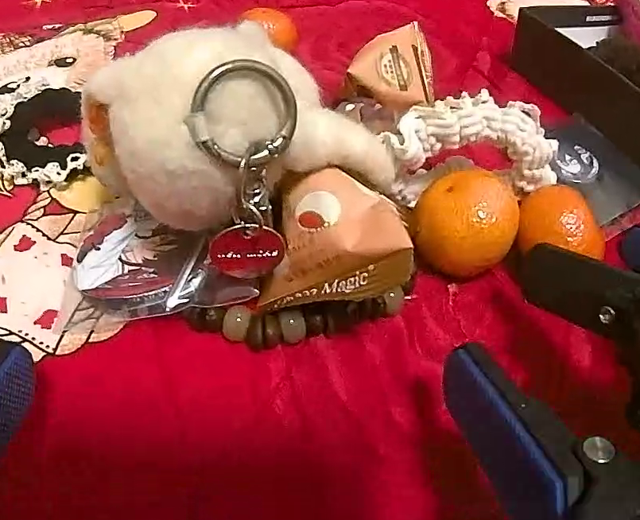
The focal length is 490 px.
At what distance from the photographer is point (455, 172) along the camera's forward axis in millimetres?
169

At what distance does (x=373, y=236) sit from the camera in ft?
0.420

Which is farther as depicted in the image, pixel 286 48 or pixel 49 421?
pixel 286 48

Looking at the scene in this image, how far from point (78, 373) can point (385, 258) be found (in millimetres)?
91

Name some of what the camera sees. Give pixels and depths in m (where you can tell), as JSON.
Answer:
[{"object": "bead bracelet", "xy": [293, 324]}, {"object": "cream plush keychain", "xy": [206, 133], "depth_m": 0.103}]

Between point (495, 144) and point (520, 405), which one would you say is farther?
point (495, 144)

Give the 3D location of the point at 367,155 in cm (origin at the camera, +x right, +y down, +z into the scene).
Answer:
(1.5, -3.2, 15.0)

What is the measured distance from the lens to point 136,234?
15.1cm

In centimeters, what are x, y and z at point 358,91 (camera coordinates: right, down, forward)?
(1.8, -7.1, 19.8)

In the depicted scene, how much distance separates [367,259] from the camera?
0.127 metres

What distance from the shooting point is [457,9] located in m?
0.345

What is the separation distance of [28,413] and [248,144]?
0.094 meters

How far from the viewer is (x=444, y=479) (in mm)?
118

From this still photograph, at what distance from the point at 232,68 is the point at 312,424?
0.092 meters

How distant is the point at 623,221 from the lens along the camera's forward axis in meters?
0.191

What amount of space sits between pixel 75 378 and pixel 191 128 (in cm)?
7.8

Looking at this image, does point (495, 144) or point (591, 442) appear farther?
point (495, 144)

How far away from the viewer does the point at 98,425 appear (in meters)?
0.114
